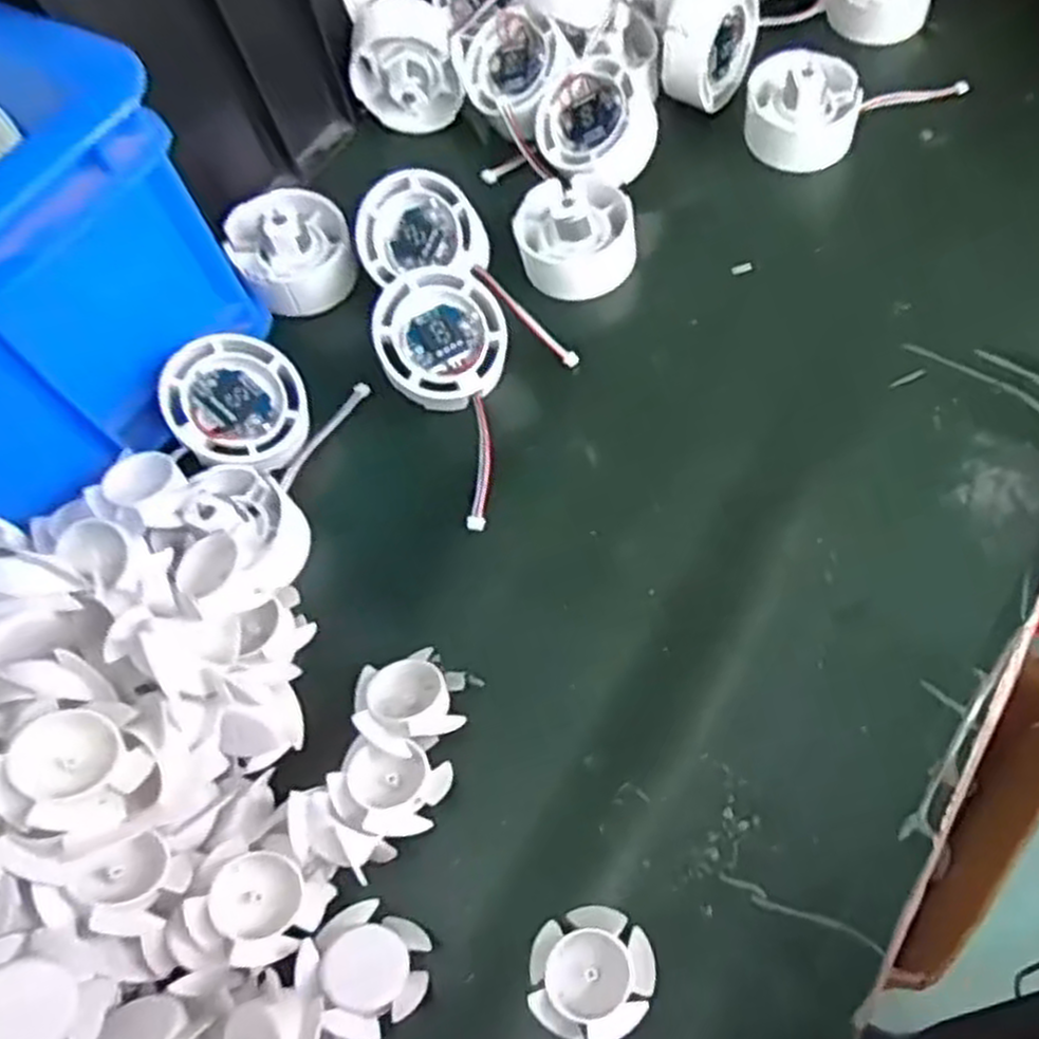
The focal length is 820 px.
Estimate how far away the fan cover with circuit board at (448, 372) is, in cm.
34.8
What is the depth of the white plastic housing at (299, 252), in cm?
38.7
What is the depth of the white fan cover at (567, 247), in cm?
38.6
